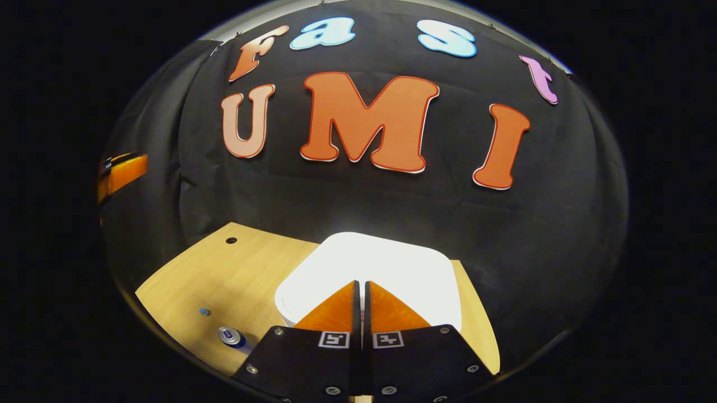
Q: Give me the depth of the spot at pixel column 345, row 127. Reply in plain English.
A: About 41.4 centimeters from the camera.
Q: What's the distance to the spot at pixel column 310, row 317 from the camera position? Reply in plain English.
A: 9.0 centimeters from the camera.
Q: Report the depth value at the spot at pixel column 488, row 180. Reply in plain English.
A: I'd estimate 41.7 centimeters.
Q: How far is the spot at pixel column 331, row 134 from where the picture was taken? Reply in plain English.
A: Somewhere near 43.1 centimeters.
